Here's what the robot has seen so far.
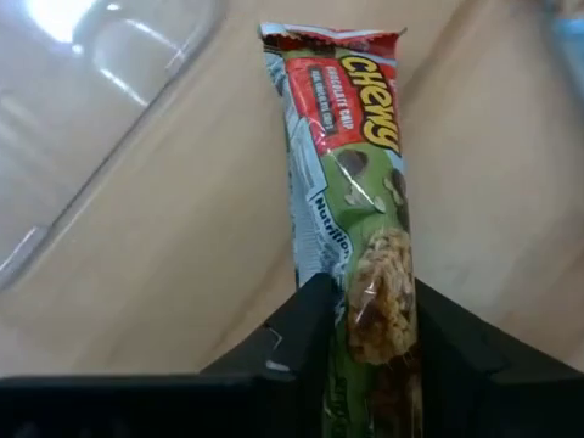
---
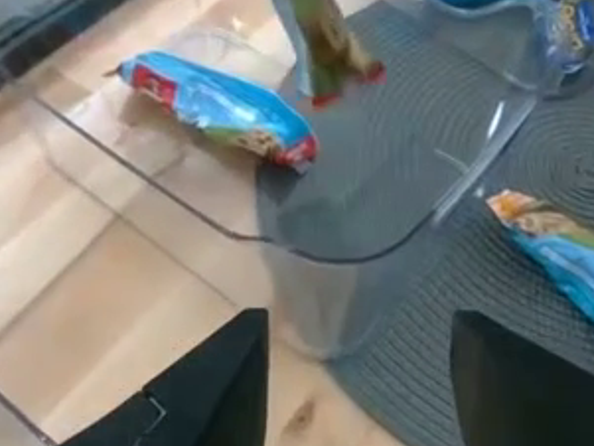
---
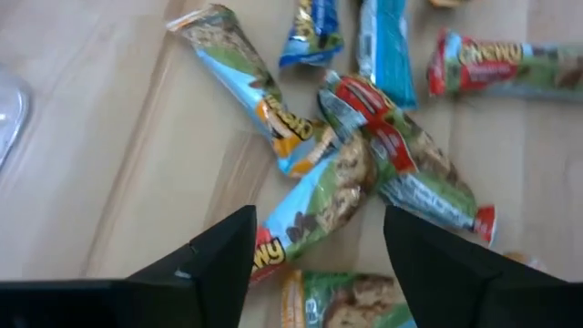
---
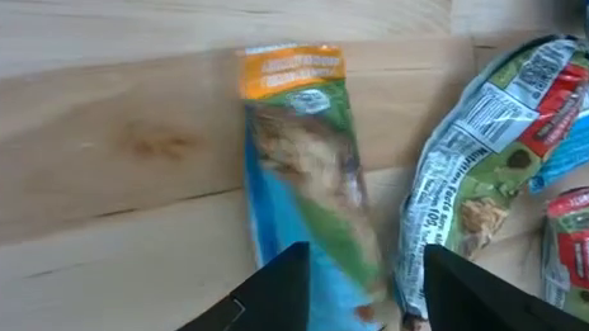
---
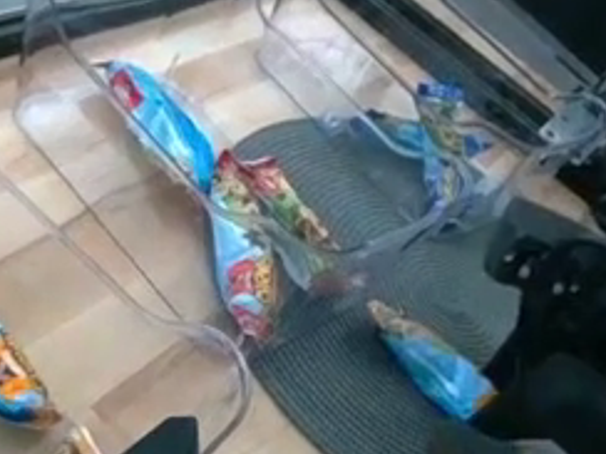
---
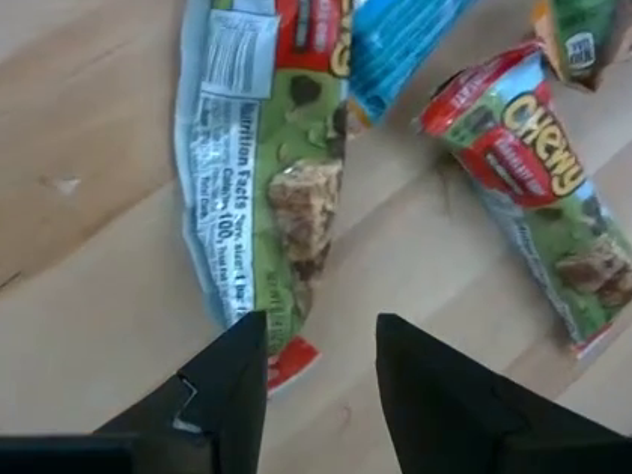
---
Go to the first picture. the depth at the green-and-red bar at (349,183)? ~9.2 cm
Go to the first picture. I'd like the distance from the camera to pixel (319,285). ~9.5 cm
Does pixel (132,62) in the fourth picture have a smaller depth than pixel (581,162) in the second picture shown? Yes
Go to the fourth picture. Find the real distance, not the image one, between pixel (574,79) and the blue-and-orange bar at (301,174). ~9.6 cm
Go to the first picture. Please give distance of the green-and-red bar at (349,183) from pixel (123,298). ~8.1 cm
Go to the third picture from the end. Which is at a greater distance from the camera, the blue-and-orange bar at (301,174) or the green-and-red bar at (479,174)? The green-and-red bar
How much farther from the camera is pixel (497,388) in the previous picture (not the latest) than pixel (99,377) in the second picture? 14.5 cm
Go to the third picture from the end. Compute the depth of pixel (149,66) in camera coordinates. ~11.1 cm
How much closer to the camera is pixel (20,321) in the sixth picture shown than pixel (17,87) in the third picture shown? 6.3 cm
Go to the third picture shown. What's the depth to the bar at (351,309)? ~14.0 cm
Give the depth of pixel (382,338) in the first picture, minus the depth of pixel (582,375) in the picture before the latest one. -28.9 cm
